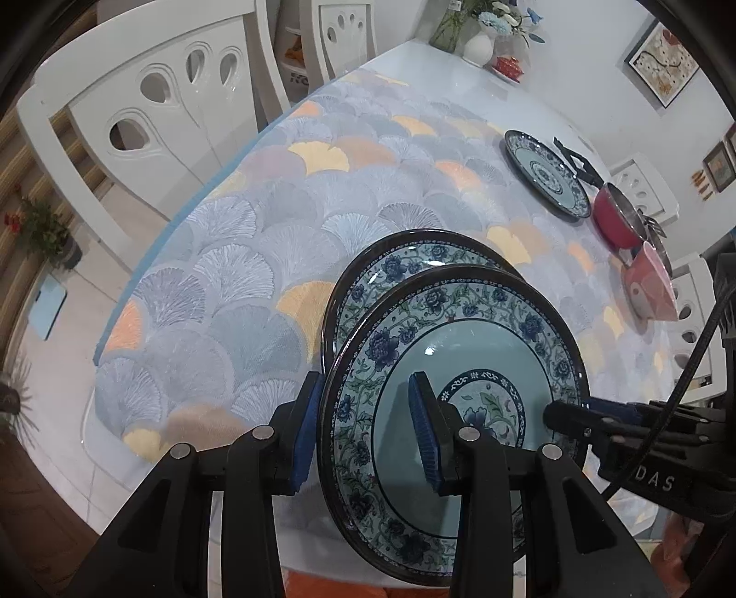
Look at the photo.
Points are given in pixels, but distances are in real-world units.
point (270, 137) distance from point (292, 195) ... 79 millimetres
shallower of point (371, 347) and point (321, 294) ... Point (371, 347)
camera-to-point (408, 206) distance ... 219 millimetres
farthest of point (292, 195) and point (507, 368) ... Point (292, 195)
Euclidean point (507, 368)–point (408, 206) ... 146 millimetres
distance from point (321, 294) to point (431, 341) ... 73 millimetres
